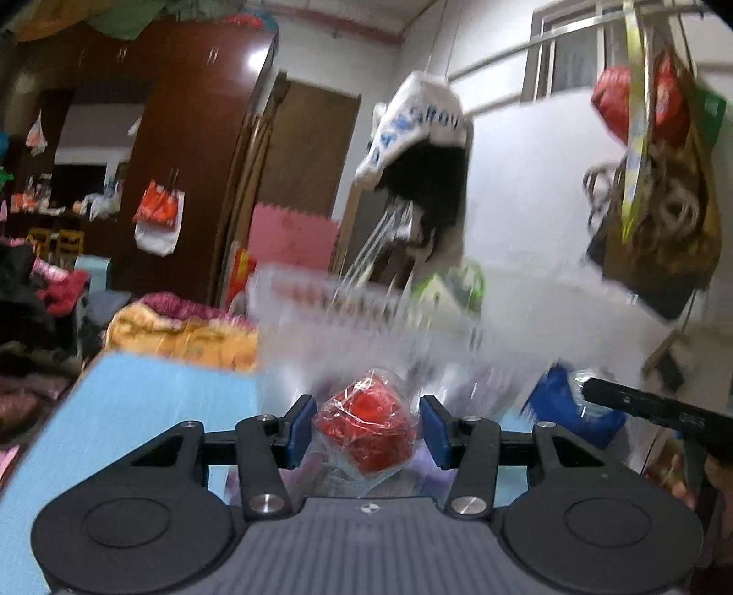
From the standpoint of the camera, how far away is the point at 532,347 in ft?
3.104

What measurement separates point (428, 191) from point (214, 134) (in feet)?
5.227

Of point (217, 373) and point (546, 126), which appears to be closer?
point (217, 373)

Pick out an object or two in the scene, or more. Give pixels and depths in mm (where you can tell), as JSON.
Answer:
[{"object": "blue table", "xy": [115, 403], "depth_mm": 235}, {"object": "white wall", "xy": [538, 191], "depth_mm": 974}, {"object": "dark wardrobe", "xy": [183, 160], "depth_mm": 1874}, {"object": "blue bag", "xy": [568, 412], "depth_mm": 643}, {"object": "clear plastic basket", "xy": [367, 321]}]

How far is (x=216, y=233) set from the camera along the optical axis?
2111 mm

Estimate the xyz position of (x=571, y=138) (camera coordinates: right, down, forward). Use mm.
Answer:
(654, -598, 827)

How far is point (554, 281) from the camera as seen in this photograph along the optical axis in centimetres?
89.2

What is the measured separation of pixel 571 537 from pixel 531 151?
50.52 inches

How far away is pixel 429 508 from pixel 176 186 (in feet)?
8.092

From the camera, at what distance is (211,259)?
2.149 metres

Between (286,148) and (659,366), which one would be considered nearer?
(659,366)

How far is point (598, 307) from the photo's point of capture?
0.738 meters

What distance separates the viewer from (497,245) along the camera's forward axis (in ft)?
3.778

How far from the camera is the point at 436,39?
177.5cm

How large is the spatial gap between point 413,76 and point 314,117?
5.444ft

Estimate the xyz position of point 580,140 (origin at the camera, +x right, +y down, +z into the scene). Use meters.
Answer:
(0.663, -0.575, 0.793)

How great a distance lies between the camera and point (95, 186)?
1.851 metres

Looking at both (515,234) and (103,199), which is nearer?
(515,234)
